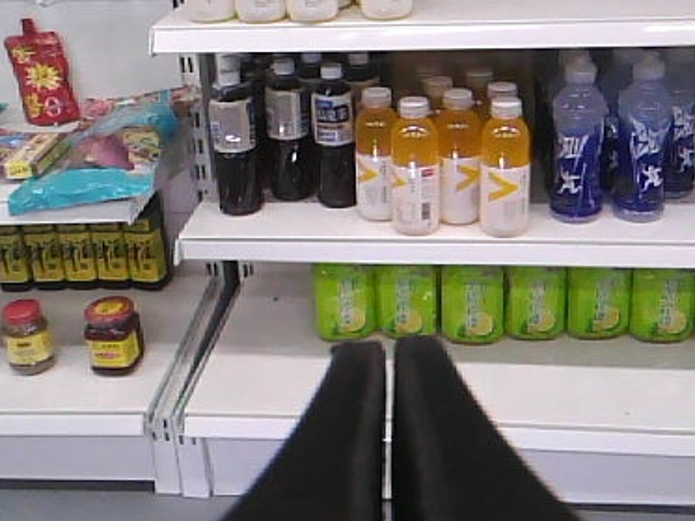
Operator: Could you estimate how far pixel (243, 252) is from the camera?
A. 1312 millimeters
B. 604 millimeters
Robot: A. 1312 millimeters
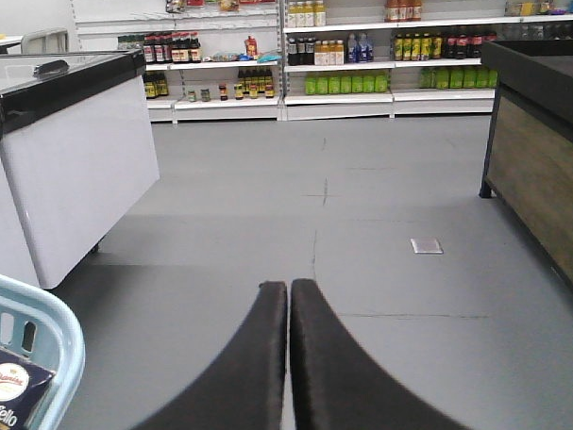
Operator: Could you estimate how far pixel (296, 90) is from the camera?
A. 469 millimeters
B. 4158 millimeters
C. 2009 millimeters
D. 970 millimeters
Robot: B. 4158 millimeters
